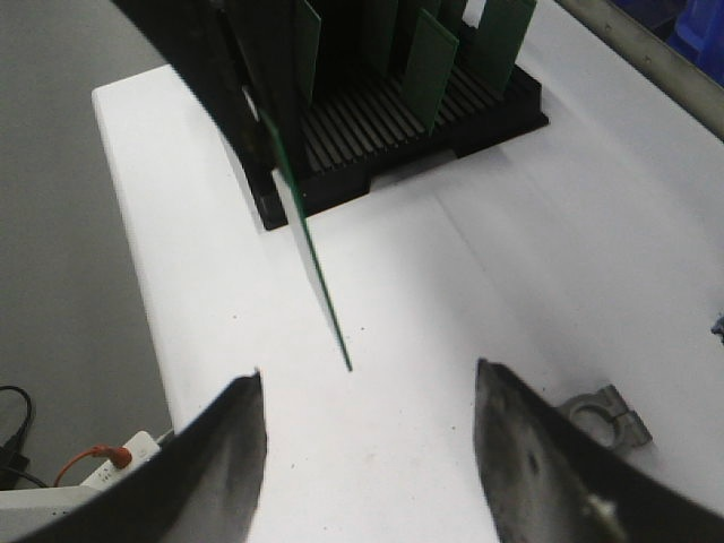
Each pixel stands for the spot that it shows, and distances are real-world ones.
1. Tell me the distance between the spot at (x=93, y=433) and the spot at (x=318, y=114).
99.0 cm
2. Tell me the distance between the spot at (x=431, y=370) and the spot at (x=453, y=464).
6.2 cm
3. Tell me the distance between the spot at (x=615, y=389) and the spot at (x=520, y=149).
22.3 cm
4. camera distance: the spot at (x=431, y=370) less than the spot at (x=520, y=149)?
Yes
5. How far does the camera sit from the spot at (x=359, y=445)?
35.3 cm
